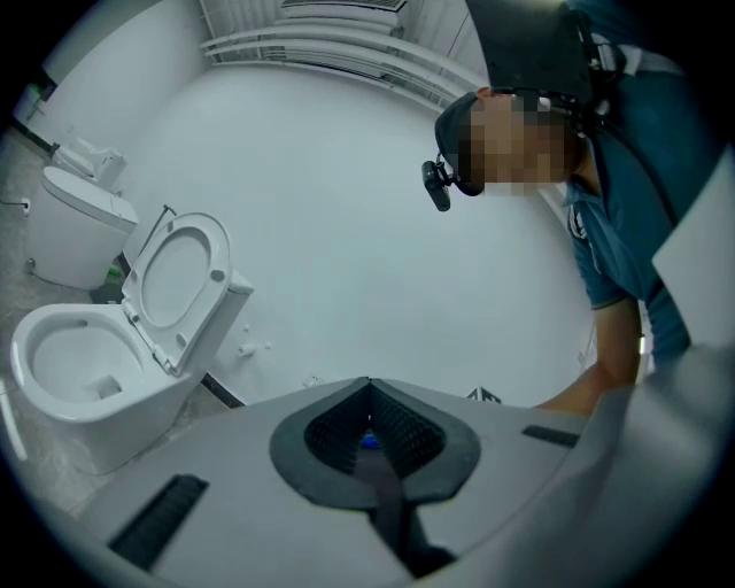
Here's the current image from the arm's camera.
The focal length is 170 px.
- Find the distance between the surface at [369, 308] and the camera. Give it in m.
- around 0.83 m
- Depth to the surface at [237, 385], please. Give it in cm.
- around 71 cm
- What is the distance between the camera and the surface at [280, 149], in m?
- around 0.87 m
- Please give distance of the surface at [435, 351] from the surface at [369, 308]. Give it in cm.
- around 42 cm
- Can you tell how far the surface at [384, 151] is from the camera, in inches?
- around 37 in
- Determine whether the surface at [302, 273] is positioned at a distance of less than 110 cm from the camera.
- yep
